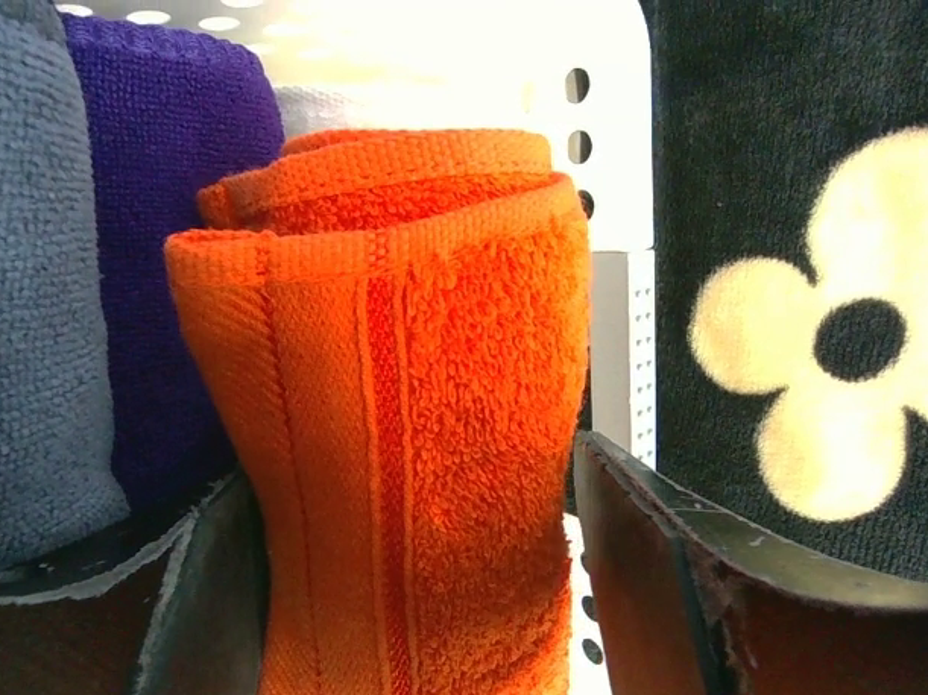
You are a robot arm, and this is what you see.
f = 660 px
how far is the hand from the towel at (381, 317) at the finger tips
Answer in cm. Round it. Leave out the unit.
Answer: 6
